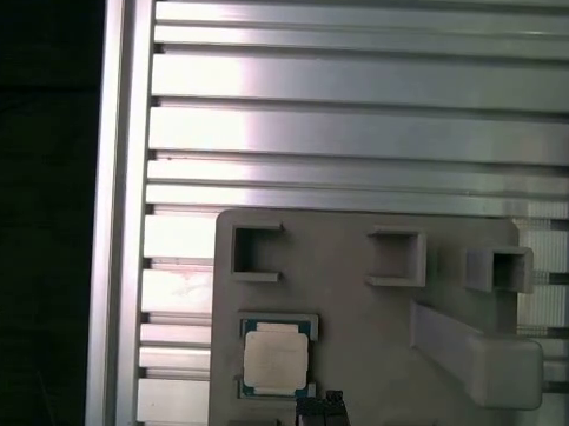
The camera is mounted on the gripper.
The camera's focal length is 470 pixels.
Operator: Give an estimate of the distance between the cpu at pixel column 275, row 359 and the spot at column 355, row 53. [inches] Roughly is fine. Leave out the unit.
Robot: 9
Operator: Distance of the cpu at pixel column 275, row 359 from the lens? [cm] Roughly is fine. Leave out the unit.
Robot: 31
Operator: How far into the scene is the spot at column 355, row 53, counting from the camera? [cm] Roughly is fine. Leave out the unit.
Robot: 35
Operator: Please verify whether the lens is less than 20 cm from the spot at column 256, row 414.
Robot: no
